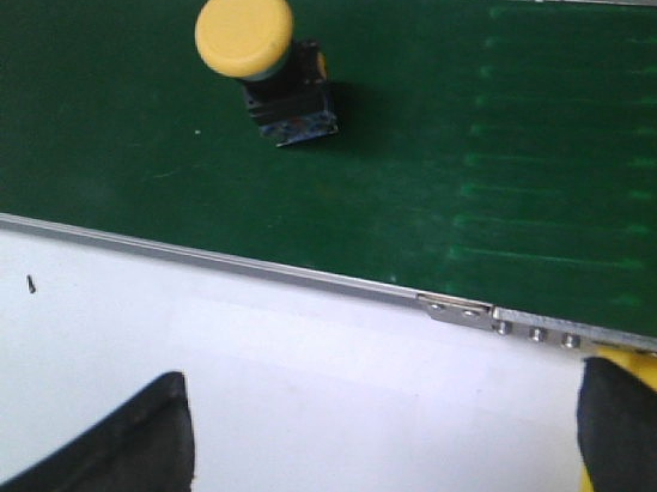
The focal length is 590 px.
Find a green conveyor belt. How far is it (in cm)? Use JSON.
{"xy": [511, 164], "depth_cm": 26.6}
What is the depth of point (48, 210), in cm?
30.4
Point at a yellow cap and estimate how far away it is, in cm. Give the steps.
Location: (243, 32)
Edge pixels: (195, 29), (292, 29)
Span in pixels = 292 - 195 = 97 px
Physical span ≈ 3.6 cm
Distance = focal length * physical span / span in pixels = 590 * 3.6 / 97 = 21.9 cm
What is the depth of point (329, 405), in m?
0.328
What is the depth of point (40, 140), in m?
0.316
